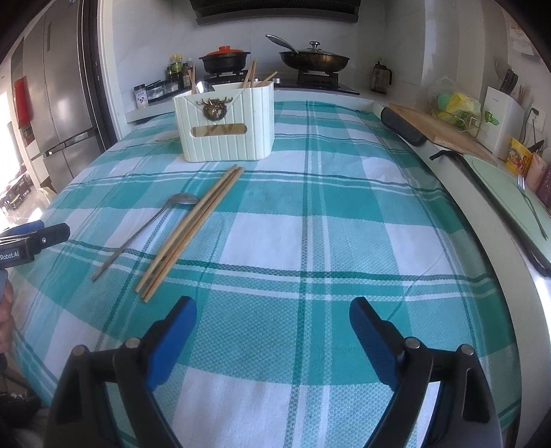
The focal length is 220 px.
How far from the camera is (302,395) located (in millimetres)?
110

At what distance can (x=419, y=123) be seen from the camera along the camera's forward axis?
0.371 m

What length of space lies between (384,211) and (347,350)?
0.604 feet

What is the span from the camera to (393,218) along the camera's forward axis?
0.242 metres

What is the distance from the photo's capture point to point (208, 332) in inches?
5.72

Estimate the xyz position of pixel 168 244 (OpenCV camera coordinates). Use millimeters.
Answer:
(-113, 21, 208)

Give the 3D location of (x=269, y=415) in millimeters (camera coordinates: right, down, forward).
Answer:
(-3, 124, 99)

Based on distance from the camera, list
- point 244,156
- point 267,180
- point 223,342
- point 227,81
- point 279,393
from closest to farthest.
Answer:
point 279,393
point 223,342
point 267,180
point 244,156
point 227,81

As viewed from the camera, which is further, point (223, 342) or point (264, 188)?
point (264, 188)

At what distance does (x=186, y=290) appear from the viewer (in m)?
0.173

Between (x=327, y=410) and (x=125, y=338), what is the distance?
16.9 cm

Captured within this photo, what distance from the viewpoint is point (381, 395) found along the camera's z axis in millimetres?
103

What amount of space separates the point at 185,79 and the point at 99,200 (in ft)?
3.582

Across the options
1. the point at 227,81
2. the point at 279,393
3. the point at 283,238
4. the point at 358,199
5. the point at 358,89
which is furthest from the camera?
the point at 358,89

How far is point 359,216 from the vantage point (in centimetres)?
24.4

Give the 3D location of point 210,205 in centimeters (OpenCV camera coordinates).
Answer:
(-7.9, -2.4, 25.3)

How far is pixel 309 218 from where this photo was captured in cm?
24.2

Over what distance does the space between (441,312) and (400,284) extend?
0.054 m

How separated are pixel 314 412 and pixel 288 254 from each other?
141 mm

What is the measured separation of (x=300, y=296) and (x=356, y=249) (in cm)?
7.8

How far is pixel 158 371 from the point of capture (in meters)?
0.057

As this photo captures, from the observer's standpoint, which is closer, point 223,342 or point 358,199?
point 223,342

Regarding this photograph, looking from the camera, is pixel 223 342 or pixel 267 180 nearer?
pixel 223 342
